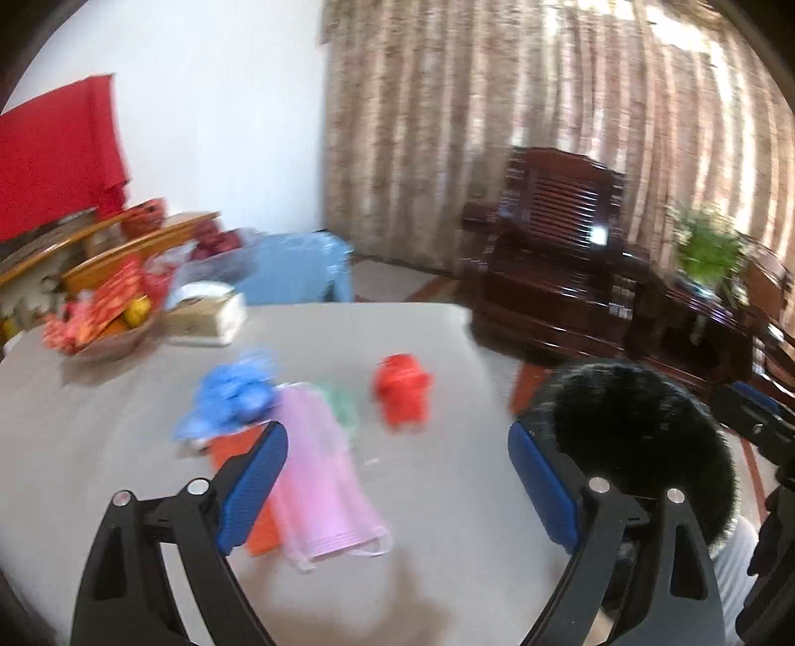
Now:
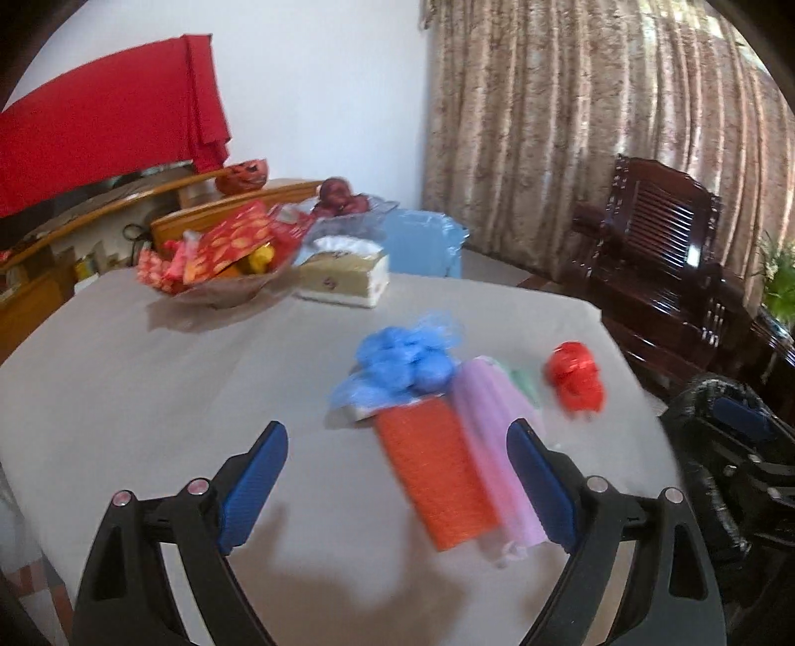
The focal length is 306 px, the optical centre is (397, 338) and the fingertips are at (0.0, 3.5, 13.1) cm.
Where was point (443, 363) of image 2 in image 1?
[260, 394]
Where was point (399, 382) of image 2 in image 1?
[219, 415]
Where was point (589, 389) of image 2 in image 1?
[409, 400]
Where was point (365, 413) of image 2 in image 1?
[204, 443]
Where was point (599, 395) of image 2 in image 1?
[422, 405]
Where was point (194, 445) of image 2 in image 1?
[91, 484]
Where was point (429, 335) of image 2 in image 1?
[247, 370]
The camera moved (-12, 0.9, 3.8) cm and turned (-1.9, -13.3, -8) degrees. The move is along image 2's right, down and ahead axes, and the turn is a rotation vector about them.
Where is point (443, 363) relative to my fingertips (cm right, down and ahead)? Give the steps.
Match in image 1: (260, 394)
Lens distortion: too large to triangulate
Depth by eye ≈ 27.6 cm
Right of the camera = (x − centre x) × depth / focal length = (443 − 397) × 27.6 / 306 = 4.1 cm
Down from the camera = (y − centre y) × depth / focal length = (363 − 338) × 27.6 / 306 = 2.3 cm
Offset = (right, down, depth) − fingertips = (4.1, 2.3, 27.6) − (0.0, 3.5, 13.1) = (4.1, -1.2, 14.5) cm
Would the fingertips close on that exact spot? no
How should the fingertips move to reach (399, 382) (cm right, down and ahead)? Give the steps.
Match in image 1: (219, 415)
Lens distortion: too large to triangulate
Depth by eye ≈ 25.4 cm
Right of the camera = (x − centre x) × depth / focal length = (399 − 397) × 25.4 / 306 = 0.2 cm
Down from the camera = (y − centre y) × depth / focal length = (382 − 338) × 25.4 / 306 = 3.7 cm
Offset = (right, down, depth) − fingertips = (0.2, 3.7, 25.4) − (0.0, 3.5, 13.1) = (0.2, 0.2, 12.3) cm
Would the fingertips close on that exact spot? no
